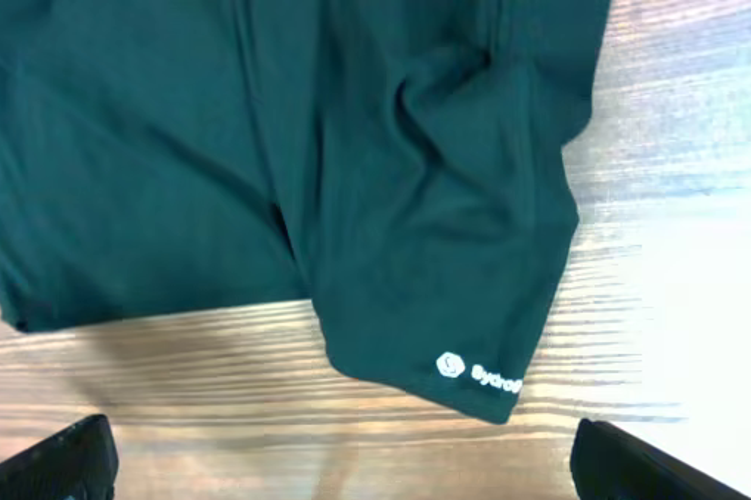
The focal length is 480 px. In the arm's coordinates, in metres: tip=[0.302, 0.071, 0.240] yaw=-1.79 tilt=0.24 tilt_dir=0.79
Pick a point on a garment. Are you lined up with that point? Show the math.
Garment: at (216, 154)
Where the gripper would land: (429, 210)
Gap right in the picture ≈ -0.159 m
Gap up in the picture ≈ 0.033 m
Picture right, in the arm's axes = (cos(yaw), sin(yaw)) = (cos(-1.79), sin(-1.79)) = (-0.217, -0.976)
Picture up, in the arm's axes = (-sin(yaw), cos(yaw)) = (0.976, -0.217)
Move = gap right * picture right + gap up * picture up = -0.159 * (-0.217, -0.976) + 0.033 * (0.976, -0.217) = (0.067, 0.148) m
Target = tip + move = (0.302, 0.071) + (0.067, 0.148) = (0.369, 0.219) m
Distance to move = sqrt(0.067^2 + 0.148^2) = 0.162 m
Lined up (within 0.02 m)? 0.162 >= 0.02, so no
